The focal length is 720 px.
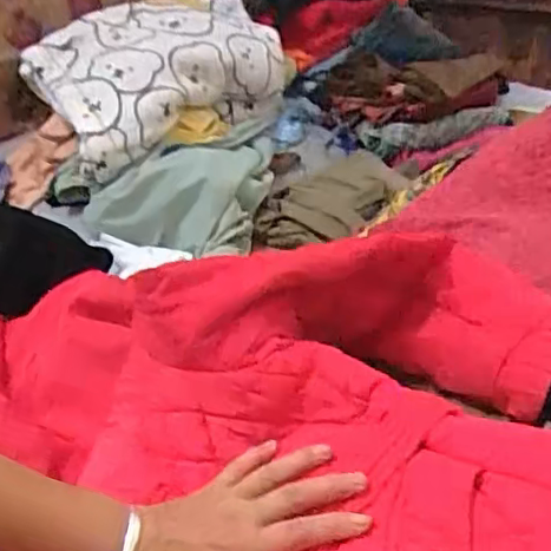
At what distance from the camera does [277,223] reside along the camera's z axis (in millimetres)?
1132

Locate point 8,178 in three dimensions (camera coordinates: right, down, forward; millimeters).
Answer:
(-446, -162, 1197)

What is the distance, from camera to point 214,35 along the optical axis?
119.2 centimetres

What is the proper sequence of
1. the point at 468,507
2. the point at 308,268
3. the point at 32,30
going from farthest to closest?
1. the point at 32,30
2. the point at 308,268
3. the point at 468,507

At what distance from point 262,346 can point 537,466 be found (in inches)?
8.27

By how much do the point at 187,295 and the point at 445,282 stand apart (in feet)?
0.777

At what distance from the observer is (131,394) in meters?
0.600

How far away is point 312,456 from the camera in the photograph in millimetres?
504

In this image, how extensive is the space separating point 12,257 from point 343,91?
2.348 feet

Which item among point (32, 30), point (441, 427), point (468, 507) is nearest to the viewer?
point (468, 507)

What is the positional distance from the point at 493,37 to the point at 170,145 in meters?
0.944

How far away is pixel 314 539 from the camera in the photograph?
452mm

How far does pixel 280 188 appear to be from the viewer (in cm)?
116.1

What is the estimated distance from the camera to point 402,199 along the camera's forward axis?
88.9cm

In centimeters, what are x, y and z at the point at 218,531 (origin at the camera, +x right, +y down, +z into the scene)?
(-3.6, 16.5, 45.5)

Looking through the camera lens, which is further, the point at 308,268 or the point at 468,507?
the point at 308,268

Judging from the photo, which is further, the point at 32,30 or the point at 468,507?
the point at 32,30

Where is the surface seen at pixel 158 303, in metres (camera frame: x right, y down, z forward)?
(-0.090, 0.022, 0.555)

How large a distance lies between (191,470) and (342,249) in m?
0.213

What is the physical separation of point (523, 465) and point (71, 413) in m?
0.428

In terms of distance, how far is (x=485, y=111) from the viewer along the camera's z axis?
1.320 meters

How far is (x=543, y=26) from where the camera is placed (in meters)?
1.710

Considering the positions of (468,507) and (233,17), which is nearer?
(468,507)
